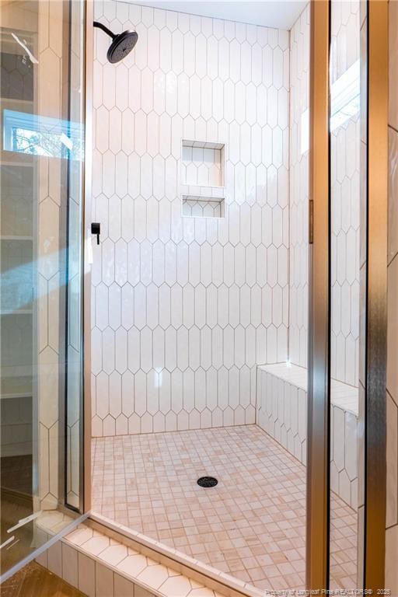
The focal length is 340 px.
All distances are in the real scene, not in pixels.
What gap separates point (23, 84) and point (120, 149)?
1.13 m

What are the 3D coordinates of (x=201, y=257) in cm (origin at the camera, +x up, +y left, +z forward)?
(28, -2, 235)

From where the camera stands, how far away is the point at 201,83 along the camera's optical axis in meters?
2.31

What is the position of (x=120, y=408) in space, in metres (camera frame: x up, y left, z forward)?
(-0.72, 0.52, 2.23)

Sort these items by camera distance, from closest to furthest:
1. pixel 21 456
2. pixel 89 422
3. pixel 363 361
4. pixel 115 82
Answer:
pixel 363 361 < pixel 21 456 < pixel 89 422 < pixel 115 82

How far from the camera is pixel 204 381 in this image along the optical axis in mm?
2369

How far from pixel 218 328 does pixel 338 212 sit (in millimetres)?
1671

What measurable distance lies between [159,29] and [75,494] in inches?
106

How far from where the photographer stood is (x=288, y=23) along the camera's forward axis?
7.77 ft

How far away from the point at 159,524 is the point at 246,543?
341mm

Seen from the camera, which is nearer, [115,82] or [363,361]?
[363,361]

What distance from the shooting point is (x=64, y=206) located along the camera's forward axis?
1.26 metres

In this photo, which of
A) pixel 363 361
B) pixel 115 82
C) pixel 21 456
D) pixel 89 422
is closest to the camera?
pixel 363 361

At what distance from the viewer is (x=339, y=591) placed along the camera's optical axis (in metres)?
0.76

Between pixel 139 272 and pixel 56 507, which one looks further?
pixel 139 272

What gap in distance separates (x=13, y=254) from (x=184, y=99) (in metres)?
1.77

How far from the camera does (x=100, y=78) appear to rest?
214cm

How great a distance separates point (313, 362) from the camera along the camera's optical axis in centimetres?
83

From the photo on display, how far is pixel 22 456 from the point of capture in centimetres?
114

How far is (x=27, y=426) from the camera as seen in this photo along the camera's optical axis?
116cm

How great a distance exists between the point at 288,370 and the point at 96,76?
2281mm

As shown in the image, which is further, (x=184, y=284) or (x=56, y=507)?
(x=184, y=284)

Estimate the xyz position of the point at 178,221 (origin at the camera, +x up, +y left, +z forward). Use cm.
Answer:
(52, 14, 230)
